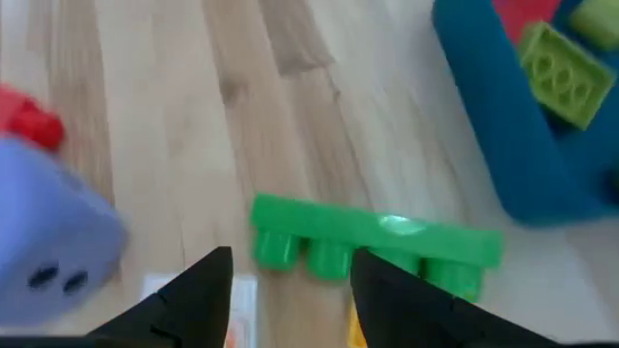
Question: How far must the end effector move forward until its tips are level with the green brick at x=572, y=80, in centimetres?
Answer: About 11.2 centimetres.

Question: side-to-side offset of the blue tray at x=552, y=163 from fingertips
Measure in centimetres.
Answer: 11.7 centimetres to the right.

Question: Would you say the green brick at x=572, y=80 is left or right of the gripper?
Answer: Right.

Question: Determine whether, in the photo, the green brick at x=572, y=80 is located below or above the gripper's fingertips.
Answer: Above.

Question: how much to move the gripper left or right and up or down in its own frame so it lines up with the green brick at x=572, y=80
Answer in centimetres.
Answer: 16.0 centimetres to the right, 4.7 centimetres up.

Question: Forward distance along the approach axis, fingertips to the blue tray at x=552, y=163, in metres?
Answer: About 0.058 metres.

